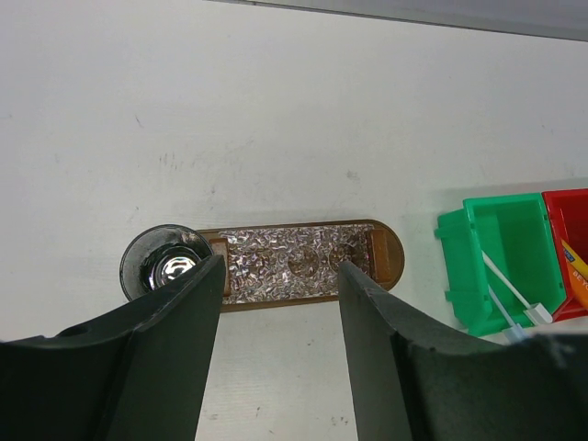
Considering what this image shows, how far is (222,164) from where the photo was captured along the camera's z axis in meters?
0.479

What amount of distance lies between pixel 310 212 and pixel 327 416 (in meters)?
0.262

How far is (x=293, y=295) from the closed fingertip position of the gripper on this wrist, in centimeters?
23.2

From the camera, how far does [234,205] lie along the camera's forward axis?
47.3cm

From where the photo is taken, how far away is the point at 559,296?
455 mm

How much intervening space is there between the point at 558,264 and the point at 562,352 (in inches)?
21.06

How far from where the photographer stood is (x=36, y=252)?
1.377 ft

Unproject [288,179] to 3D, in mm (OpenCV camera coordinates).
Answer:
(-4, -61, 493)

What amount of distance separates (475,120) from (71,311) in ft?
2.059

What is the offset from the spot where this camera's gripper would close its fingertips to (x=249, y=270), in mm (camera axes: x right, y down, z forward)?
(-39, 30, 223)

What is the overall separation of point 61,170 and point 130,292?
9.17 inches

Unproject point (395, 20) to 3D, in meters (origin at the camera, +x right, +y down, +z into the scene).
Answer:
(0.164, -0.324, 0.569)

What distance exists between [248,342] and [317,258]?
0.492 ft

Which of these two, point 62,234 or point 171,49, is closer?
point 62,234

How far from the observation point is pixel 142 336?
0.074 meters

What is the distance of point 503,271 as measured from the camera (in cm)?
53.0

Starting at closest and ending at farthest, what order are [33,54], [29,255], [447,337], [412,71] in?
[447,337], [29,255], [33,54], [412,71]

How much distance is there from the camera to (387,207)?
0.515m

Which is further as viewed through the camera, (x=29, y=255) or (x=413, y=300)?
(x=413, y=300)

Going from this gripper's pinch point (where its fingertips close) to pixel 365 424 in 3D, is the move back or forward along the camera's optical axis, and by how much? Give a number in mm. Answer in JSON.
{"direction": "back", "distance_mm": 55}

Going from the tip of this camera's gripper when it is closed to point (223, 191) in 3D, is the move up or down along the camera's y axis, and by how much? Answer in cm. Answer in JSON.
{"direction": "up", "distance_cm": 6.0}

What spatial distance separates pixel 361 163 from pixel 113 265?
0.353 metres

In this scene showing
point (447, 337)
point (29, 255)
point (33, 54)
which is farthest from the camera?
point (33, 54)

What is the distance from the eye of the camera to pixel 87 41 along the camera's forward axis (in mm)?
471

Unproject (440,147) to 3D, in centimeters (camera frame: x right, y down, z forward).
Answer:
(22.6, -11.7, 54.7)

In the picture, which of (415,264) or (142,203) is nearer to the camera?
(142,203)

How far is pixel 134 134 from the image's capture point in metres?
0.463
